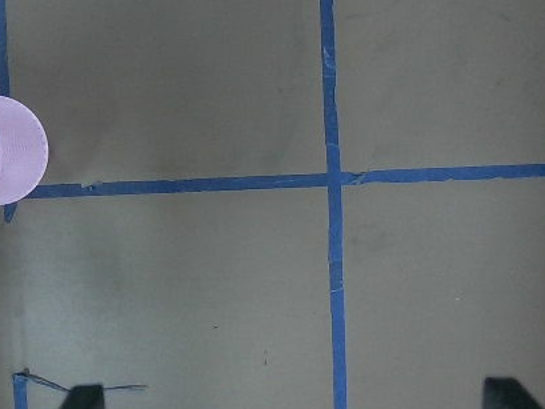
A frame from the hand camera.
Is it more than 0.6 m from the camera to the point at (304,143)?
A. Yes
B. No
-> B.
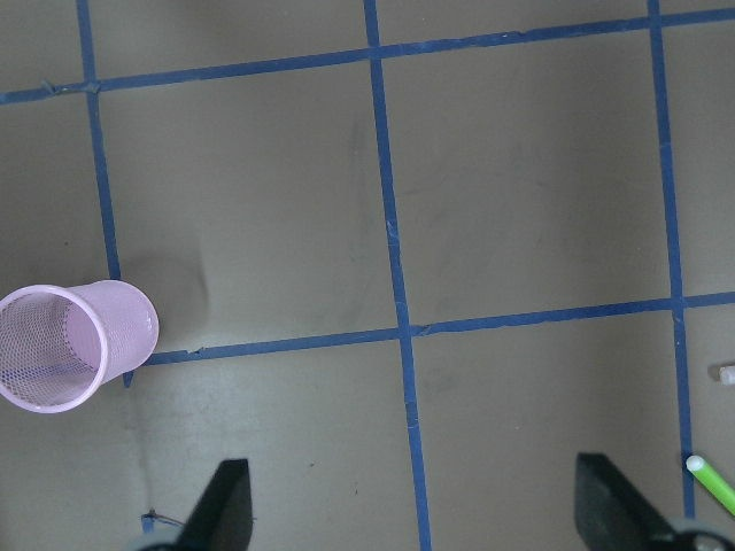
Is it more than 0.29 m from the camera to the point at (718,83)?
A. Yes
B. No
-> A.
